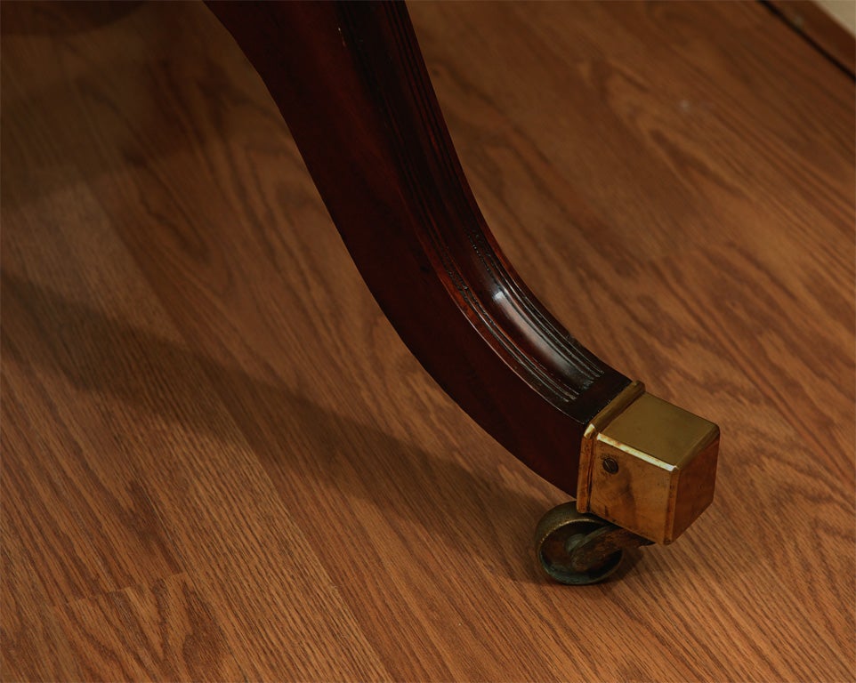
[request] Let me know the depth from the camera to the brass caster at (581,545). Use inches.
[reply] Approximately 26.5 in.
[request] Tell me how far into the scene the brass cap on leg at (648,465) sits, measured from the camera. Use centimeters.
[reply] Looks like 62.4 cm.
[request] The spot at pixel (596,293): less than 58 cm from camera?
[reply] No
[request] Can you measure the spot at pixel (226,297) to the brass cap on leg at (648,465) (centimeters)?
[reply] I'd say 25.3 cm.
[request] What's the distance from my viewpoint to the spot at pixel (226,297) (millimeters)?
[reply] Somewhere near 817 mm.
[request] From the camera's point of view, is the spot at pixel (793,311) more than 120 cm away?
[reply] No
